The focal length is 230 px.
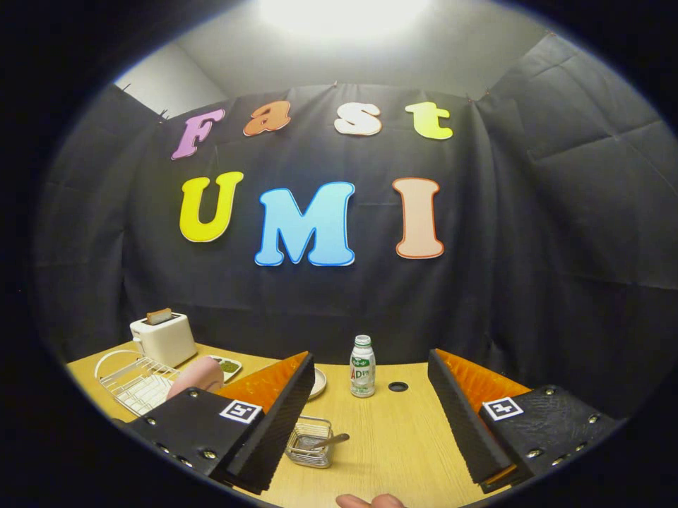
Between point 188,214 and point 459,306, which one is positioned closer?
point 459,306

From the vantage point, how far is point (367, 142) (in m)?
0.746

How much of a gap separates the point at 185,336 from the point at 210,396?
73.7 cm

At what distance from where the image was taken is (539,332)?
438 mm

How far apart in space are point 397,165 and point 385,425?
856 mm

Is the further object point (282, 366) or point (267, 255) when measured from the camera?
point (267, 255)

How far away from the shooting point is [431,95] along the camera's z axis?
0.744 m

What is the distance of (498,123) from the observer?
1.935ft

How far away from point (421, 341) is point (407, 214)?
485mm

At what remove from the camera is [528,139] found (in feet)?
1.531

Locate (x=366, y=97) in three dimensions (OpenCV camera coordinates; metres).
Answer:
(0.081, -0.781, 0.773)

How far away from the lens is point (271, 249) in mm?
749

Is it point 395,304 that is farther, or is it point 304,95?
point 304,95

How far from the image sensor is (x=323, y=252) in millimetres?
720

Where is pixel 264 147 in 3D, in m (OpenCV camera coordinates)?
(-0.306, -0.473, 0.786)

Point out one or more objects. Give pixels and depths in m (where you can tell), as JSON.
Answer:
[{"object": "pale dish", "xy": [319, 384]}, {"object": "small tray", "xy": [227, 367], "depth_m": 0.579}, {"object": "white wire dish rack", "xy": [130, 384]}, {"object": "white toaster", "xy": [163, 339]}, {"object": "small drink bottle", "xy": [362, 367], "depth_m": 0.457}, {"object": "small wire basket", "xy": [307, 439]}]

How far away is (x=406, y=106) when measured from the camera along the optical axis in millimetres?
750

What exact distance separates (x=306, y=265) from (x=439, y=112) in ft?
2.922
